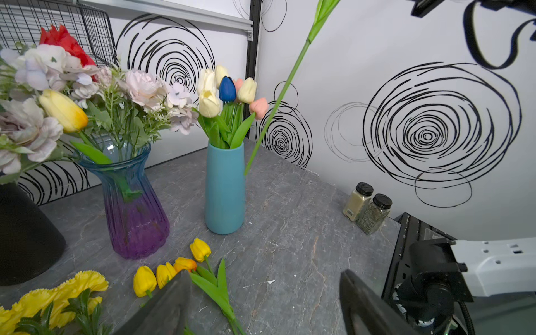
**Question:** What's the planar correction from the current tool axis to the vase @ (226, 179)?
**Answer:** left: 3.2 inches / down: 4.0 inches

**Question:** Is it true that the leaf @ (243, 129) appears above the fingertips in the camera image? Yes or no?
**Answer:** yes

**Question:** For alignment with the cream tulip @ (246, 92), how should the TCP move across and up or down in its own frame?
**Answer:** left: 1.4 inches / up: 2.0 inches

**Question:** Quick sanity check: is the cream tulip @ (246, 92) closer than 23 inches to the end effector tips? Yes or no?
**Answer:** yes

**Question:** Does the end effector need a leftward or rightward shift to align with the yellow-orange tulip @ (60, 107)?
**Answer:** left

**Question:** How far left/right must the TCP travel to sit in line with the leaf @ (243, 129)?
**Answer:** left: 1.8 inches

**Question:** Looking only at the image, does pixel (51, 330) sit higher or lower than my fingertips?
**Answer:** lower

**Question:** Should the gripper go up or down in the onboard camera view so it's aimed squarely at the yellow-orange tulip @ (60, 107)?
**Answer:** up

